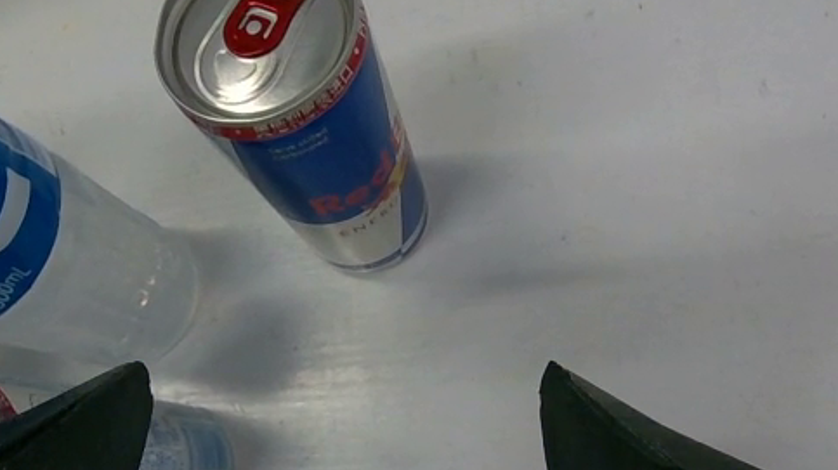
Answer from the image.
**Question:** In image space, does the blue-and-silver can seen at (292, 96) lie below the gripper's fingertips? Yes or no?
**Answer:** No.

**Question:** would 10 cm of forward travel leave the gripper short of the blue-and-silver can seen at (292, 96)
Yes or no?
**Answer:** No.

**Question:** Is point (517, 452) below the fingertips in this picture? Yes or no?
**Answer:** Yes.

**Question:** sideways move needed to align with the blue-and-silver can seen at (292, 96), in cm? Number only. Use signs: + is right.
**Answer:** -1.3

